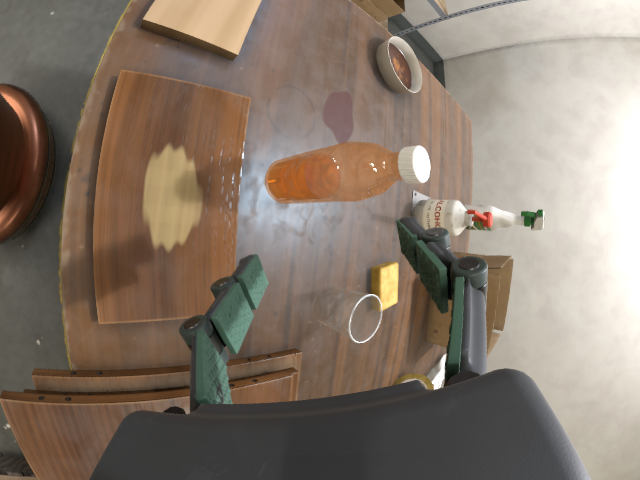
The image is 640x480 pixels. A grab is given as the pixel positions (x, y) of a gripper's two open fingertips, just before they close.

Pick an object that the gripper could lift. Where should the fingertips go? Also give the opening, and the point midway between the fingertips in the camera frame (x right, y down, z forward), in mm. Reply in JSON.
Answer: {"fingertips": [[386, 136], [394, 197]], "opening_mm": 52, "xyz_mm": [60, -62, 221]}

